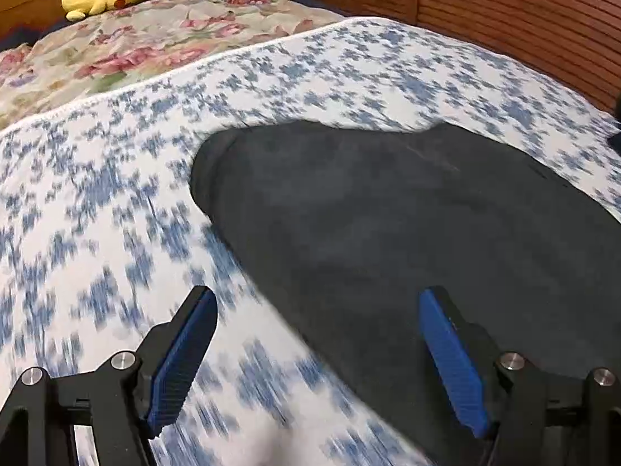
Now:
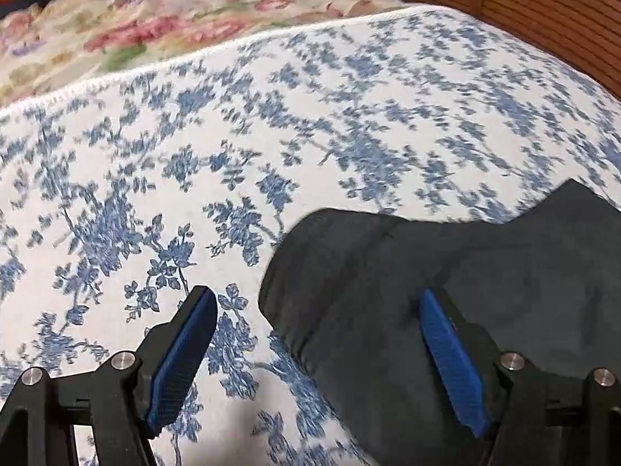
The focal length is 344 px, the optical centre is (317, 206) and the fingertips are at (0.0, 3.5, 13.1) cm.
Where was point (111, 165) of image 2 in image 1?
[104, 149]
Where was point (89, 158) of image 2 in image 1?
[88, 148]
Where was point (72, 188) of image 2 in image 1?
[77, 167]
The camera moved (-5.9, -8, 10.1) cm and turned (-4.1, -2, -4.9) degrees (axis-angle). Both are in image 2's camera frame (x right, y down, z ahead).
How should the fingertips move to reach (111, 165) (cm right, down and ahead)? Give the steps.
In image 1: (104, 149)
Lens distortion: too large to triangulate
Depth ≈ 25.8 cm
Right of the camera ≈ -17.9 cm
Down from the camera ≈ -3.5 cm
From the fingertips = (right, down, depth) − fingertips = (-17.9, -3.5, 25.8) − (0.0, 3.5, 13.1) = (-17.9, -7.0, 12.7) cm
Between the fingers? no
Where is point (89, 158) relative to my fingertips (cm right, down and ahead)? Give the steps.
In image 1: (88, 148)
Lens distortion: too large to triangulate
Depth ≈ 26.1 cm
Right of the camera ≈ -20.8 cm
Down from the camera ≈ -4.3 cm
From the fingertips = (right, down, depth) − fingertips = (-20.8, -4.3, 26.1) − (0.0, 3.5, 13.1) = (-20.8, -7.8, 13.0) cm
Between the fingers? no
